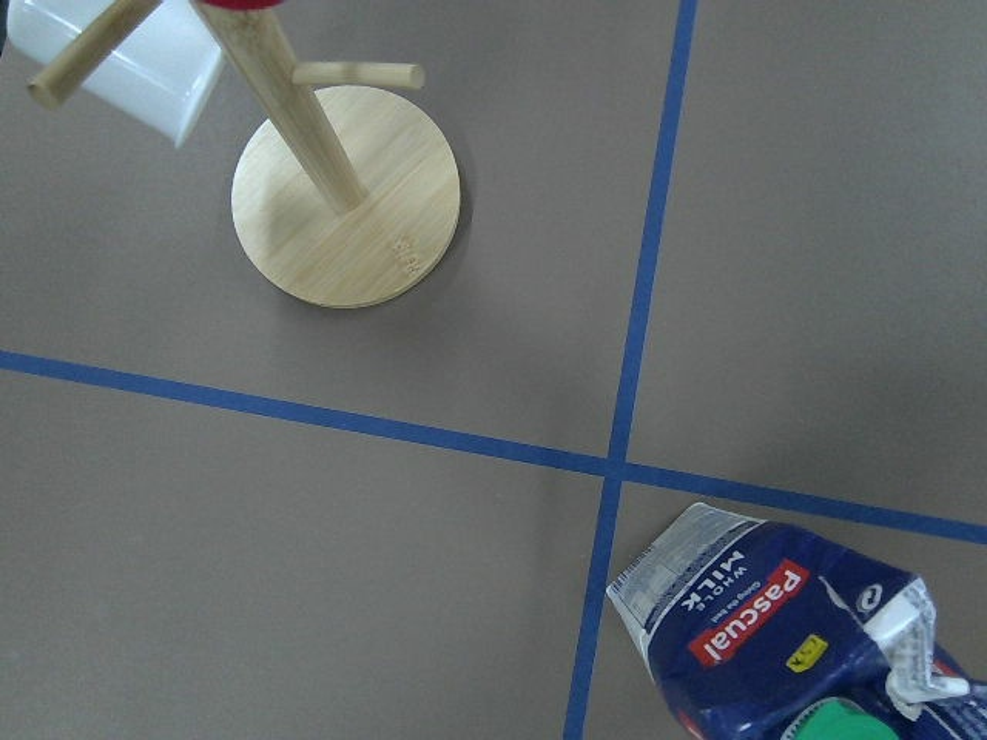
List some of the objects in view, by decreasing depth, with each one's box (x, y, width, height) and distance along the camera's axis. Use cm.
wooden mug holder: [29, 0, 432, 308]; 37.4 cm
white plastic cup: [8, 0, 214, 148]; 27.0 cm

